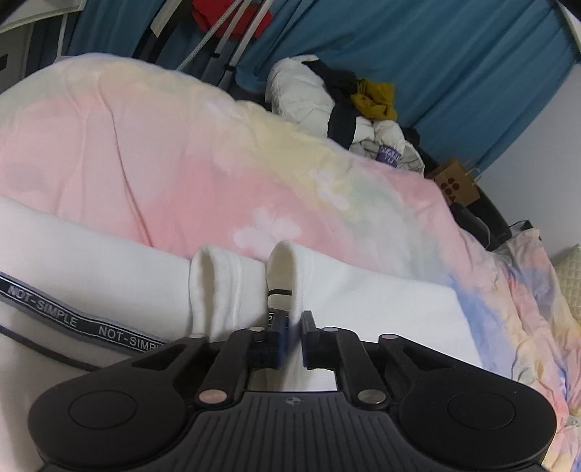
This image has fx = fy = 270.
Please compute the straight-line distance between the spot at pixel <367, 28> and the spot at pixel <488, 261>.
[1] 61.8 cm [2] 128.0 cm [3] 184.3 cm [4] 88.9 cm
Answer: [2]
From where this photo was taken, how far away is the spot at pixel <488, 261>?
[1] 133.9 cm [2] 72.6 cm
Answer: [2]
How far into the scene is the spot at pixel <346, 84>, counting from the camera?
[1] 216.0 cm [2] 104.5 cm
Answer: [2]
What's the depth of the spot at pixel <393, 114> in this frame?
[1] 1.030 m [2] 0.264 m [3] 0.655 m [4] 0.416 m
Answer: [1]
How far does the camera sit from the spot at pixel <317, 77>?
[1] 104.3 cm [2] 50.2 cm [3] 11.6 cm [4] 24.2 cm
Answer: [1]
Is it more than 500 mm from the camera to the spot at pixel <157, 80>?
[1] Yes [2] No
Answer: [2]
